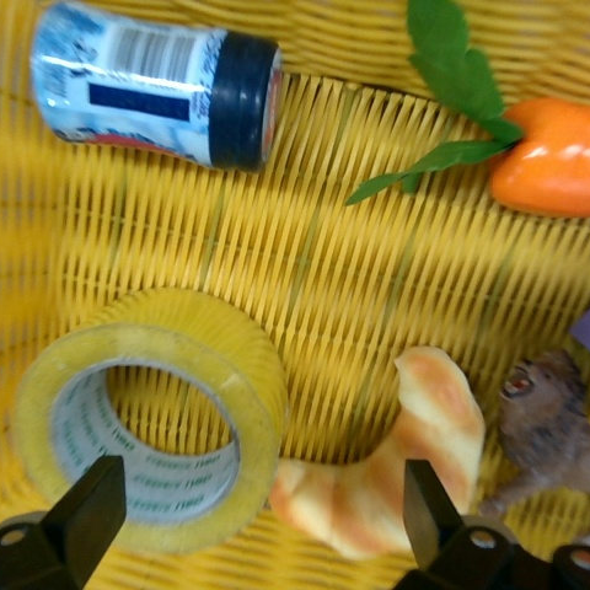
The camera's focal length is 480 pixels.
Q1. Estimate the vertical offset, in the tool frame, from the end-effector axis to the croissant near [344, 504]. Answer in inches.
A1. Down: 1.7 inches.

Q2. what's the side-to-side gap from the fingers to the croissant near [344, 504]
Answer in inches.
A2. Right: 1.3 inches.

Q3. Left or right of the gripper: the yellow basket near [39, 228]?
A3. Left.

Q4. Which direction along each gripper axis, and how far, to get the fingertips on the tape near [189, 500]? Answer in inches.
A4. Left: 1.6 inches, down: 1.6 inches, forward: 1.9 inches.

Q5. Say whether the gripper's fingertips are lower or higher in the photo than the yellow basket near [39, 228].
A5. Lower.

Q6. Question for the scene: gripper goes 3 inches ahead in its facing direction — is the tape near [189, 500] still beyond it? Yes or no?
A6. No.

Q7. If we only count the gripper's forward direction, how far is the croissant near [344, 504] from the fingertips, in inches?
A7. About 2.1 inches.

